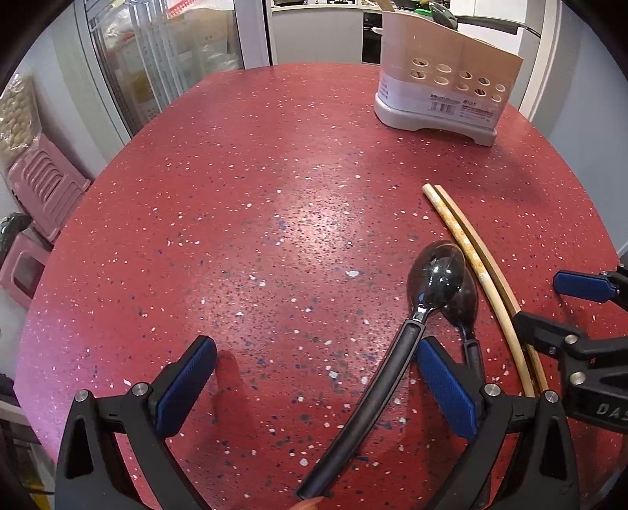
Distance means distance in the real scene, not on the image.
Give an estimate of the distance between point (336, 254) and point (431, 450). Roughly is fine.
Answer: 124 mm.
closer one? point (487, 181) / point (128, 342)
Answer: Point (128, 342).
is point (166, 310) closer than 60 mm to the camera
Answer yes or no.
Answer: No.
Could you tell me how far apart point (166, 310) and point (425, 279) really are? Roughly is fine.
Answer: 153 mm.
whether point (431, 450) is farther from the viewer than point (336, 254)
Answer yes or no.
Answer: No.
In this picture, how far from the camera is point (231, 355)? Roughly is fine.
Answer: 115 mm.
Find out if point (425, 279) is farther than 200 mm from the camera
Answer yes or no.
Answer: No.
